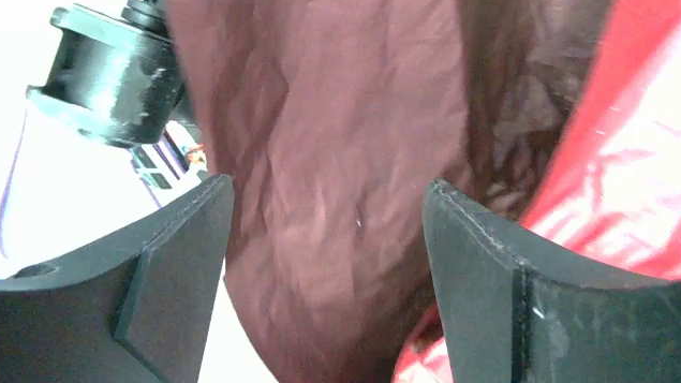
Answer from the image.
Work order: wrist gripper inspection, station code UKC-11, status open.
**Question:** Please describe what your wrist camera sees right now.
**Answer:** Two dark gripper fingers reach in from the lower left and lower right, with a crumpled dark brown sheet of material between them. A shiny red or pinkish material lies on the right, and a bright white surface fills much of the left. A black object shows at the upper left, with a small multicoloured patch just below it.

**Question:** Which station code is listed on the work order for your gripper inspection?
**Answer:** UKC-11

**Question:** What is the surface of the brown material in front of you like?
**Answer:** It is wrinkled and creased, with small bright glints on it.

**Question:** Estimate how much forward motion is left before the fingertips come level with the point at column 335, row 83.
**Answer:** 12.9 centimeters

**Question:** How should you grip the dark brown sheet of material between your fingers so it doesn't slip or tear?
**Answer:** Pinch a fold gently but firmly.

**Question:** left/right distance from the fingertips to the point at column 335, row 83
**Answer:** 0.4 centimeters to the right

